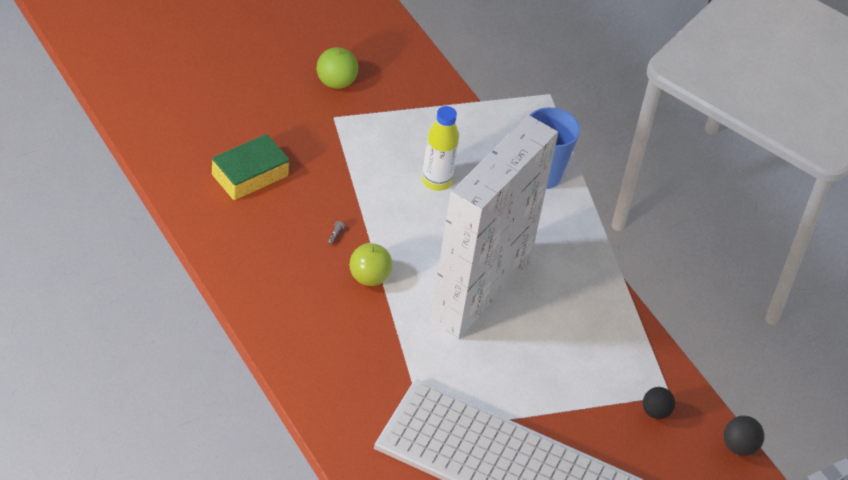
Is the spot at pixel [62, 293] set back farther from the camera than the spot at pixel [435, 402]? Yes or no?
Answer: Yes
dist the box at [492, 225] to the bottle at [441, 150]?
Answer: 0.29 meters
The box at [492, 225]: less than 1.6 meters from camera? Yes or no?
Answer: No
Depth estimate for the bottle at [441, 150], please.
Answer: 2.91 meters
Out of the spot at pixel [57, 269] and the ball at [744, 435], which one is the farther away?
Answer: The spot at pixel [57, 269]
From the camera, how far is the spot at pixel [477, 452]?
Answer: 2.64 meters
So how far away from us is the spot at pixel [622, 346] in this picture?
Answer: 2.81 meters
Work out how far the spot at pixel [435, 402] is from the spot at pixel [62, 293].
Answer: 1.33 meters
